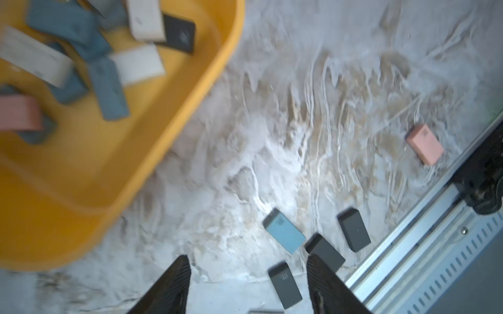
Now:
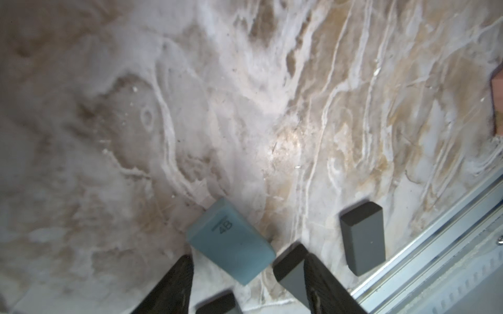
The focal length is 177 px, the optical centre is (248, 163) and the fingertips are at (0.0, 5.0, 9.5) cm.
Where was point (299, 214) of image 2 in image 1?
[314, 217]
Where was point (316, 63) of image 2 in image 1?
[310, 150]
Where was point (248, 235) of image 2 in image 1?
[291, 228]
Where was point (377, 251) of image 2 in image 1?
[363, 236]
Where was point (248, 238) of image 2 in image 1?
[291, 230]
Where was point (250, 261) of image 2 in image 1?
[293, 242]
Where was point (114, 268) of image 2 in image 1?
[234, 245]
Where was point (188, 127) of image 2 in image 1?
[263, 182]
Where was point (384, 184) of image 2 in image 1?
[359, 198]
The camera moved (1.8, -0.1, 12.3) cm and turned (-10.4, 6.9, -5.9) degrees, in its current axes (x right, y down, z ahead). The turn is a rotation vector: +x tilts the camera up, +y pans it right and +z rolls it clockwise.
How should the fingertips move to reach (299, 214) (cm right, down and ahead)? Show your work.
Same point in image 1: (314, 217)
Lens distortion: small, but non-square pixels can throw off triangulation
Depth by eye ~ 10.6 cm
Right of the camera ~ 3.0 cm
Down from the camera ~ 2.9 cm
From the fingertips = (right, down, depth) - fingertips = (3.0, 2.9, 10.6) - (0.0, 5.0, 9.5) = (3.0, -2.1, 1.1) cm
Would closing now pinch that exact spot? no
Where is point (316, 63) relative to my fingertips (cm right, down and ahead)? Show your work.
Same point in image 1: (310, 150)
Lens distortion: small
Corrected for the turn = (310, 150) rotated by (10.4, -6.9, 5.9) degrees = (291, 123)
Disparity in y = 123 - 63 = 60 px
Pixels from centre = 123 - 163 = -40 px
Depth = (focal length * move down - pixels from centre * move ahead) / disparity = (177 * (-0.1) - (-40) * 12.3) / 60 = (-17.7 - (-492)) / 60 = 474.3 / 60 = 7.9 cm
Right of the camera ~ 3.0 cm
Down from the camera ~ -4.2 cm
From the fingertips = (right, down, depth) - fingertips = (3.0, -4.2, 7.9) - (0.0, 5.0, 9.5) = (3.0, -9.2, -1.6) cm
Would closing now pinch that exact spot? no
